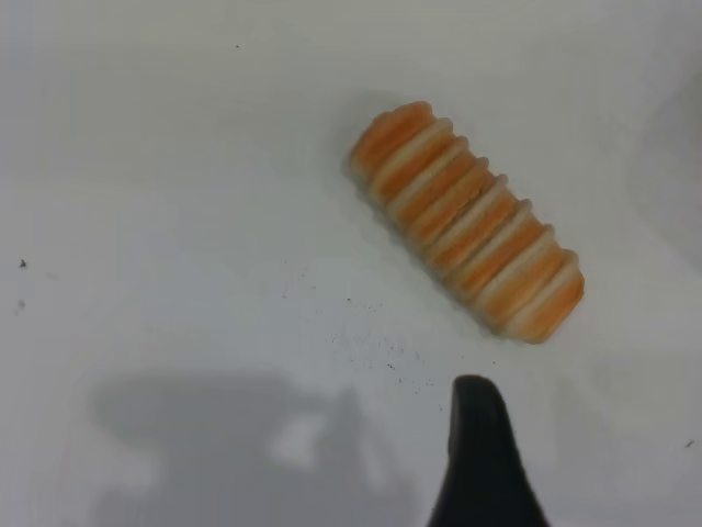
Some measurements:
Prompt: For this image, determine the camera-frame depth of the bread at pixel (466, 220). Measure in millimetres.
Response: 313

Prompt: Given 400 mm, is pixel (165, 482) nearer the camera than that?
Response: yes

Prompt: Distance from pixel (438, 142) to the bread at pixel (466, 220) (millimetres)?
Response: 39

